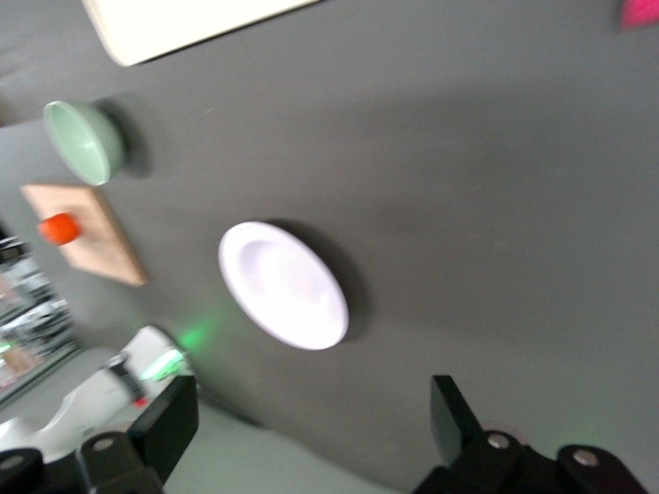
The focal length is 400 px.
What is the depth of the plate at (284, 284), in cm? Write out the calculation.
Real size ~ 21.8 cm
Opposite edges: (228, 230), (339, 342)
Size in the image = sqrt((339 - 228)**2 + (342 - 230)**2) = 158 px
Depth = focal length * real size / size in the image = 400 * 21.8 / 158 = 55.2 cm
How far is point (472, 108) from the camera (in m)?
0.330
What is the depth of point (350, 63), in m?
0.366
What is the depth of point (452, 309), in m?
0.457
